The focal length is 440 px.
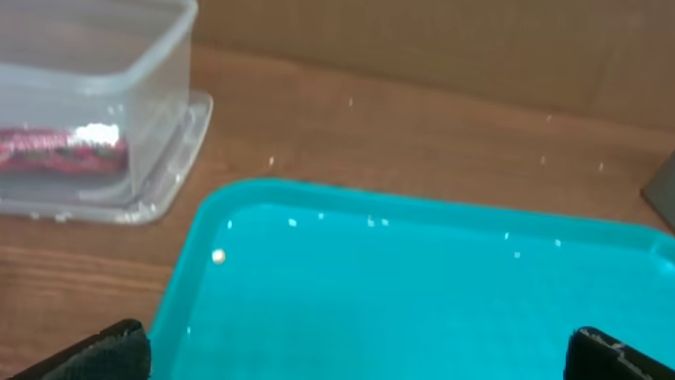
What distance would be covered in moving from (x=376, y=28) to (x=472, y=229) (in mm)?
312

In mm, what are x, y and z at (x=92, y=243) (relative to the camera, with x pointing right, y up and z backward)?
(-158, -34, -289)

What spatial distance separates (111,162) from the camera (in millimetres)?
294

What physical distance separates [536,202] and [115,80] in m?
0.36

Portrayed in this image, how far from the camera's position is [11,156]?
11.78 inches

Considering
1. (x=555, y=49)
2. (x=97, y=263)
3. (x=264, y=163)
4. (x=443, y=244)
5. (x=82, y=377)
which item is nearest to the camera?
(x=82, y=377)

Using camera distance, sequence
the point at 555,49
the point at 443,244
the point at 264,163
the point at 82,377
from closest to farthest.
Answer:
the point at 82,377, the point at 443,244, the point at 264,163, the point at 555,49

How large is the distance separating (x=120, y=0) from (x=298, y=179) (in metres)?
0.21

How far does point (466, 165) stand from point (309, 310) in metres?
0.25

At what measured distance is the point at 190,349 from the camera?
0.24 meters

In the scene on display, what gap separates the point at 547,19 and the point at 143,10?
1.487 feet

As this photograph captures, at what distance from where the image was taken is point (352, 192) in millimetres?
347

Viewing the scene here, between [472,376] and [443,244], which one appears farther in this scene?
[443,244]

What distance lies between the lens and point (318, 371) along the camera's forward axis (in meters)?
0.24

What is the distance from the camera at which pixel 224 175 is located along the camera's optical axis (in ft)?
1.20

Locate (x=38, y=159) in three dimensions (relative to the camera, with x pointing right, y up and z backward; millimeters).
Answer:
(-198, 20, -299)

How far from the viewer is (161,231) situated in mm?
307

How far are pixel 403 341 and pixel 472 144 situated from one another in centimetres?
27.9

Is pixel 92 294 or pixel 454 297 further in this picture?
pixel 454 297

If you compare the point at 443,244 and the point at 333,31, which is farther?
the point at 333,31

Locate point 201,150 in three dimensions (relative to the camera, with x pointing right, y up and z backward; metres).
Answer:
(-0.118, 0.035, -0.388)

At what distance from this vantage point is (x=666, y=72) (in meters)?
0.55

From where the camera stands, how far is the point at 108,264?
0.28 m
